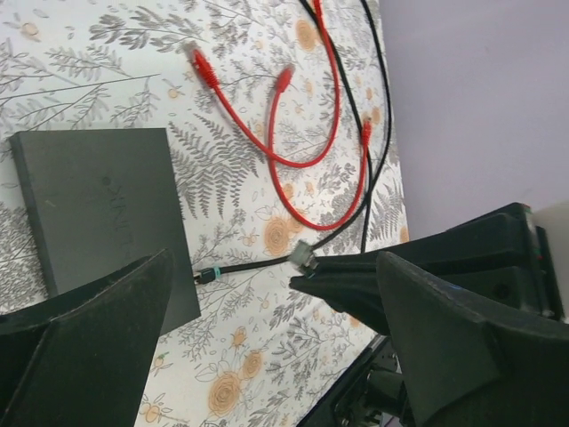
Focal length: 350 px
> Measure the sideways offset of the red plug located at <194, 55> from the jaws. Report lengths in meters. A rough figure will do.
Around 0.08 m to the left.
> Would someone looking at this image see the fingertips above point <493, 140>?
No.
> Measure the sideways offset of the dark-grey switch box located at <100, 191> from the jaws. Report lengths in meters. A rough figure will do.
Around 0.12 m to the left.
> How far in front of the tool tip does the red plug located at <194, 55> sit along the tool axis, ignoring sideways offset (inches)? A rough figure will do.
9 in in the pointing direction.
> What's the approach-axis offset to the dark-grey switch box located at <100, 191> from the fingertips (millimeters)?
About 82 mm along the axis.
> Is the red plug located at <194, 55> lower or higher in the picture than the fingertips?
In the picture, the red plug located at <194, 55> appears higher than the fingertips.
